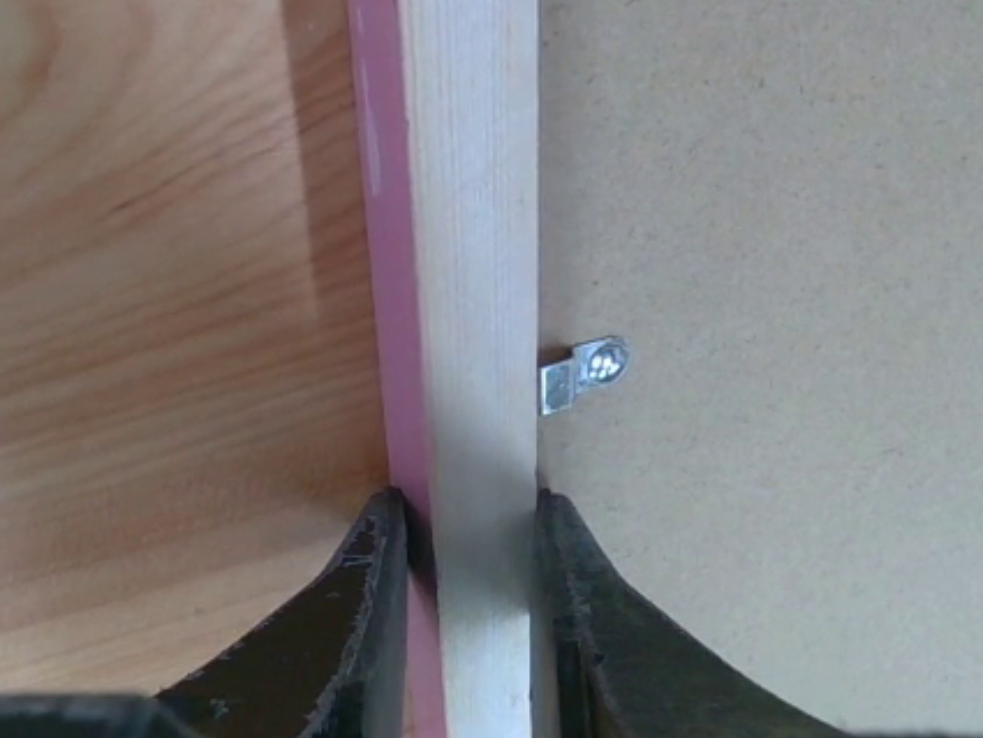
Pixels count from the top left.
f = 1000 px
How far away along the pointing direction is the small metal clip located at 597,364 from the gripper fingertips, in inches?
About 0.7 in
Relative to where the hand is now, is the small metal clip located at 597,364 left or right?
Right
